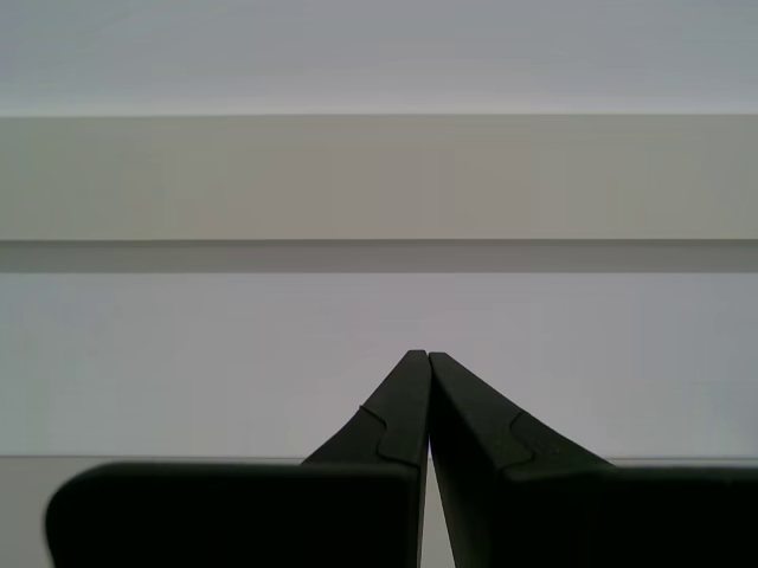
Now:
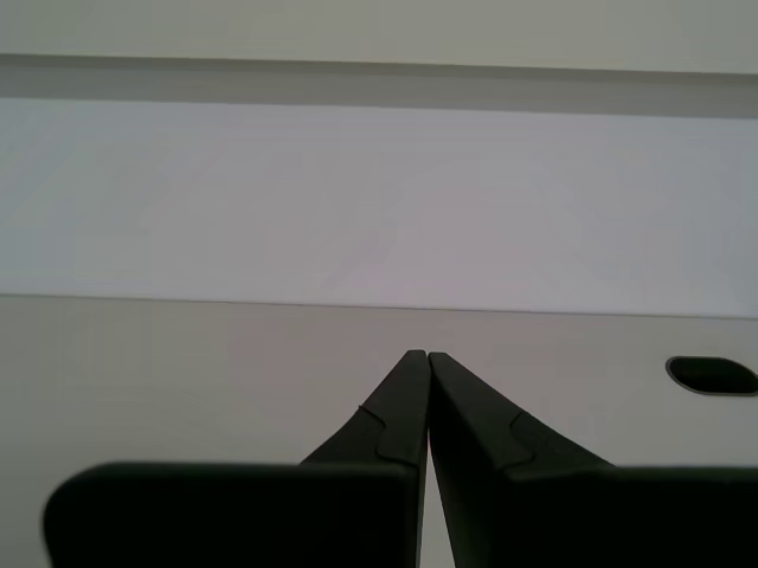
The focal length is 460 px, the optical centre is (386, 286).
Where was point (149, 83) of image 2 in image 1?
[168, 257]
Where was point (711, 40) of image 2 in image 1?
[656, 213]
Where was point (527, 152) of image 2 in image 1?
[512, 306]
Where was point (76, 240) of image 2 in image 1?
[80, 400]
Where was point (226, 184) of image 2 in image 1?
[231, 343]
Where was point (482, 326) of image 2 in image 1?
hidden
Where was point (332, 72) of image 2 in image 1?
[331, 244]
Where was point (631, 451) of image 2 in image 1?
out of view
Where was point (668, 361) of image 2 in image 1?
hidden
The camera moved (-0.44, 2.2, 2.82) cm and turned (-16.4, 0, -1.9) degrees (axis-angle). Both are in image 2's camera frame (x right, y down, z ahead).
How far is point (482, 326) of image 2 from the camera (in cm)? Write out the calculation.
Match in image 1: hidden, so can't triangulate
Depth by eye ~ 59.3 cm
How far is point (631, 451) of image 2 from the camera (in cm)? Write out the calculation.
Match in image 1: out of view, so can't triangulate
Depth by eye ~ 42.9 cm
